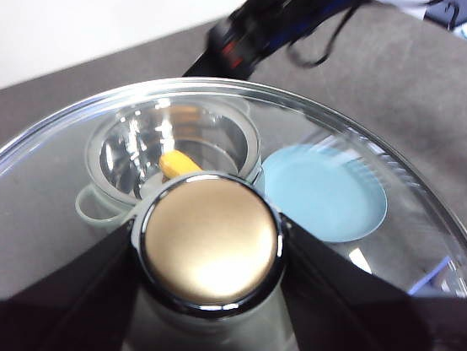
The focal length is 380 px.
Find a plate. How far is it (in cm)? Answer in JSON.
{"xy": [324, 191], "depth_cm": 61.3}
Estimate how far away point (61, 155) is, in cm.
18.8
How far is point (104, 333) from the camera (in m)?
0.09
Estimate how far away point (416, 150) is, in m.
0.68
